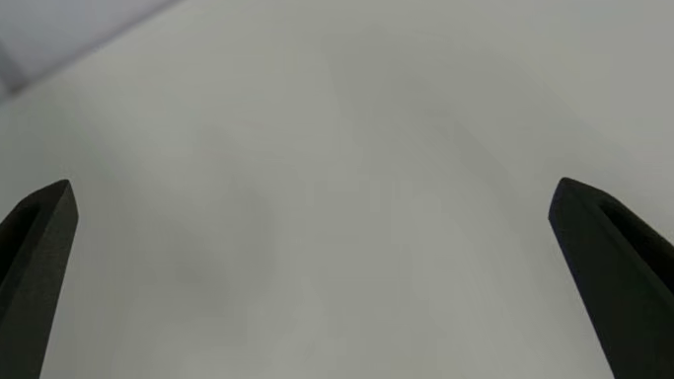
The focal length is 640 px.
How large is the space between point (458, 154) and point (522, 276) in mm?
75

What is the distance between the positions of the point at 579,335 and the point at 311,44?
0.22 metres

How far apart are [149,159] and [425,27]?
18.4 centimetres

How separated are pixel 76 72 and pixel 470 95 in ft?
0.79

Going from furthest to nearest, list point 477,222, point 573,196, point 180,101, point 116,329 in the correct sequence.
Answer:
point 180,101, point 477,222, point 116,329, point 573,196

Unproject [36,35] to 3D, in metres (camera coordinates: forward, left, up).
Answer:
(0.366, 0.178, 0.092)

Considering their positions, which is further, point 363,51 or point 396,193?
point 363,51

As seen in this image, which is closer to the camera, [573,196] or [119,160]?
[573,196]

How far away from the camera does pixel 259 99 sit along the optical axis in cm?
37.9

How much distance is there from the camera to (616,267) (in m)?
0.10

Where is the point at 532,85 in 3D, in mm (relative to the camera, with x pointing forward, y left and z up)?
(379, -110, 59)

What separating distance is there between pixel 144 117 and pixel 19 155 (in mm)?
79

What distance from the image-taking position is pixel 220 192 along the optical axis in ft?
1.16

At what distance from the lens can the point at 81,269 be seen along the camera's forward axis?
33.5 centimetres

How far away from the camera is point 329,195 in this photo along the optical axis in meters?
0.35

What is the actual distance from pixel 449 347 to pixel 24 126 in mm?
279

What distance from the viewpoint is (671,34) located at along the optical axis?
15.41 inches

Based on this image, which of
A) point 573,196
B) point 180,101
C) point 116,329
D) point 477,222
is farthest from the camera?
point 180,101

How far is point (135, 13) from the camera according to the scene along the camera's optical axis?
0.40 metres

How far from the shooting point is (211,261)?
337 millimetres

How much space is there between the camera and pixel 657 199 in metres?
0.35

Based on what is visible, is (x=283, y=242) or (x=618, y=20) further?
(x=618, y=20)

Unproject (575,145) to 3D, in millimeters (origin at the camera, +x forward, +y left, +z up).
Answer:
(362, -128, 23)
